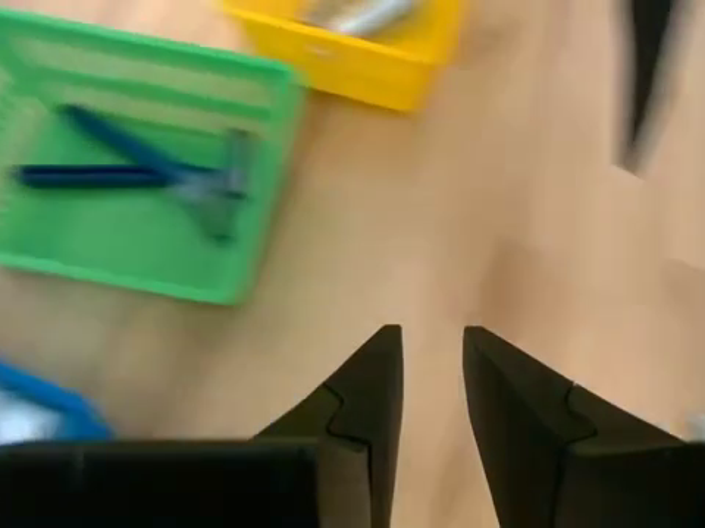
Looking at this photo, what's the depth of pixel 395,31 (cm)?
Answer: 29.4
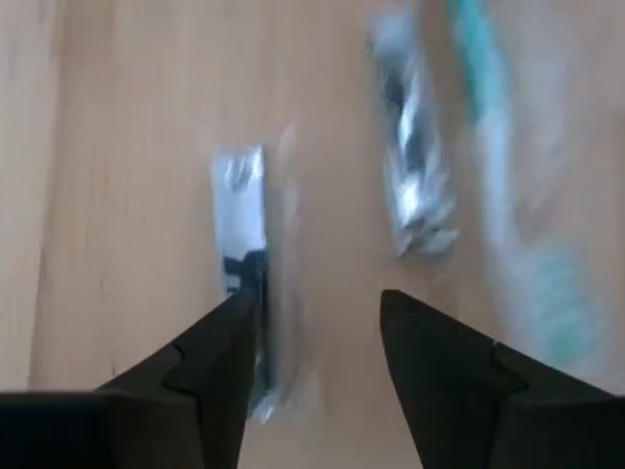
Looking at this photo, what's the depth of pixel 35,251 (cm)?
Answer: 14.1
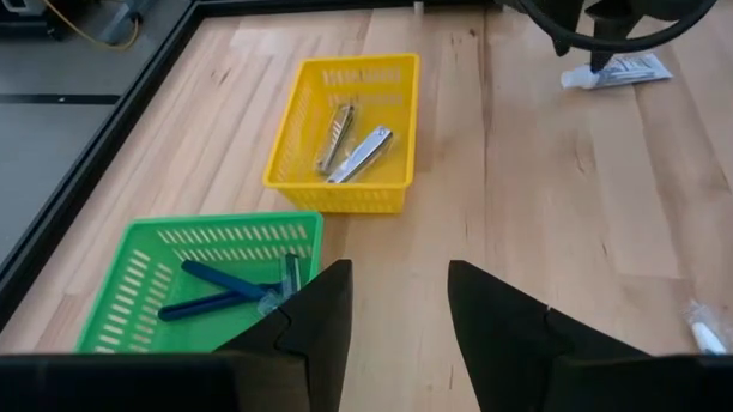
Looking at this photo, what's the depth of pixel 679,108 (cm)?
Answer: 34.9
